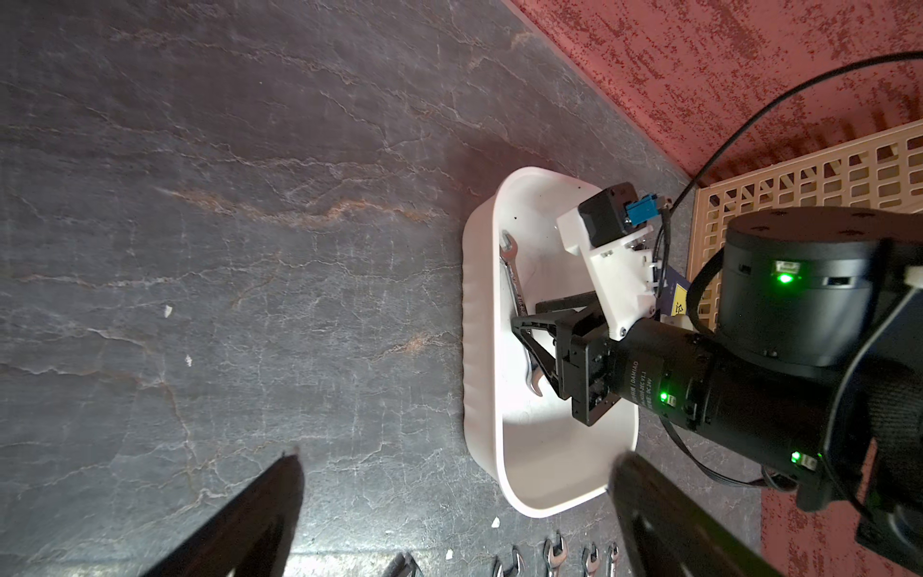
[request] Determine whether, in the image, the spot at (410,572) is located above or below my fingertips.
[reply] below
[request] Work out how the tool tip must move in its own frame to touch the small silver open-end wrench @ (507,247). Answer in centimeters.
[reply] right 5.0 cm, down 2.4 cm, forward 24.0 cm
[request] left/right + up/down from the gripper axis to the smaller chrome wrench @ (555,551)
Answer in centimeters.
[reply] right 9.8 cm, down 27.8 cm
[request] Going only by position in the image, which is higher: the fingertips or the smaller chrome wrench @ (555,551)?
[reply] the fingertips
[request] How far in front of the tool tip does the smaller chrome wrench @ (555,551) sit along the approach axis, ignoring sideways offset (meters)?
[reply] 0.113 m
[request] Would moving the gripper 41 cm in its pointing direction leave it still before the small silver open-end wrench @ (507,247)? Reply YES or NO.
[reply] NO
